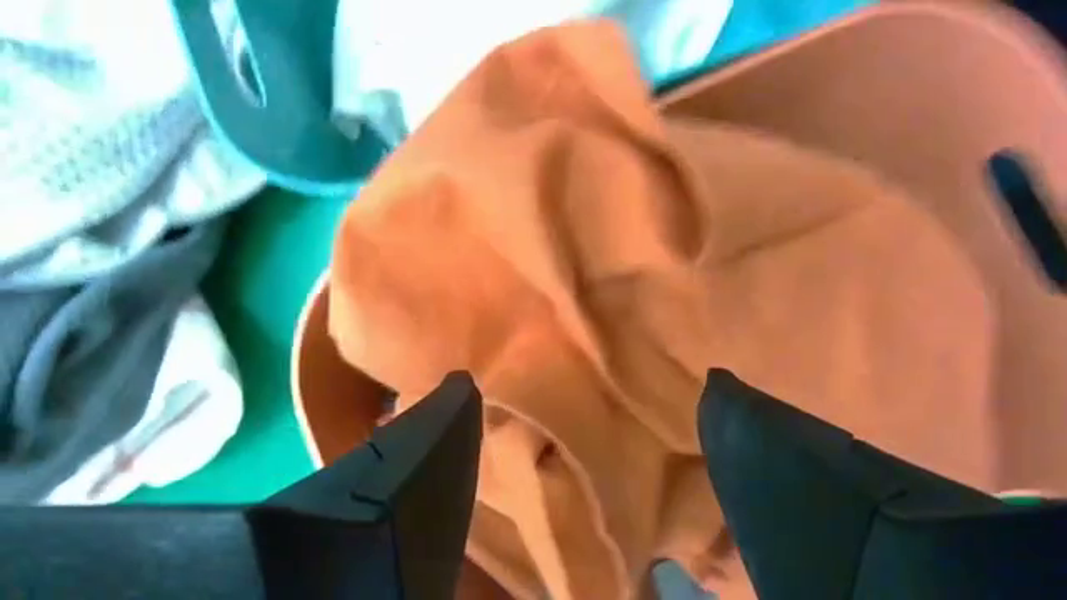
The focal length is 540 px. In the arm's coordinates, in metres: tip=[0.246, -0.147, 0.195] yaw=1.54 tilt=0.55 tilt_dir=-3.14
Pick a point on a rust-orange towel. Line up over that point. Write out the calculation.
Rust-orange towel: at (551, 250)
Going straight down, the gripper lands at: (579, 403)
Error right in the image: about -0.007 m
Error up in the image: about 0.039 m
Image right, in the arm's axes = (cos(yaw), sin(yaw)) = (cos(1.54), sin(1.54)) = (0.031, 1.000)
Image up, in the arm's axes = (-sin(yaw), cos(yaw)) = (-1.000, 0.031)
Move = error right * image right + error up * image up = -0.007 * (0.031, 1.000) + 0.039 * (-1.000, 0.031) = (-0.039, -0.006) m
Goal = tip + move = (0.246, -0.147) + (-0.039, -0.006) = (0.207, -0.153) m
Length of the move = sqrt((-0.039)^2 + (-0.006)^2) = 0.039 m
Lined up before the move (within 0.02 m)? 0.039 >= 0.02, so no
